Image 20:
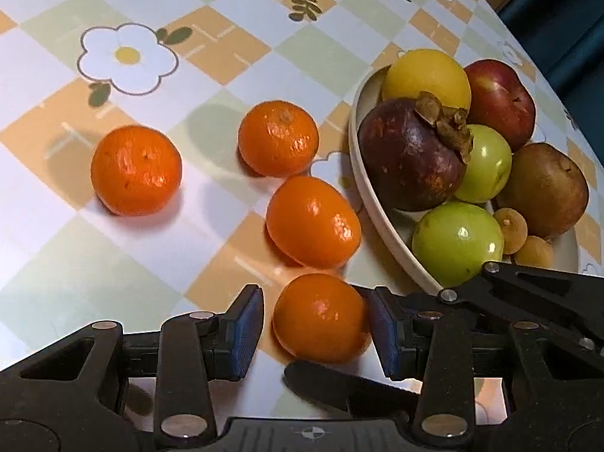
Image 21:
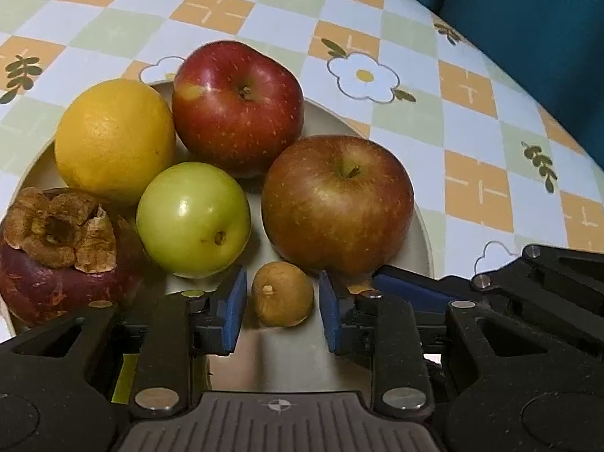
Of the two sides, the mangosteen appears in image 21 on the left.
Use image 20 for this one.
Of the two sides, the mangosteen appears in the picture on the right.
